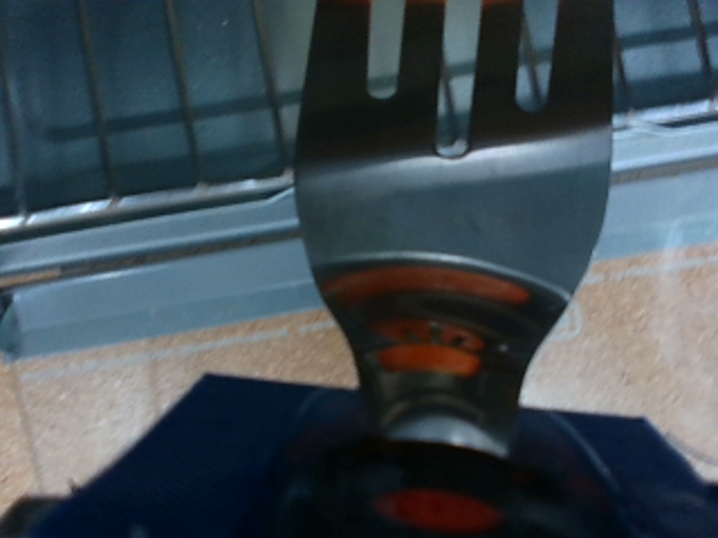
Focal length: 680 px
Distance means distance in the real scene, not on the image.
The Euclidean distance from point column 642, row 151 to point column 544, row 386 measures 11.1 centimeters.
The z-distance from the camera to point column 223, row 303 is 20.4 centimeters.
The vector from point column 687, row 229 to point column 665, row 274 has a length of 7.1 centimeters.
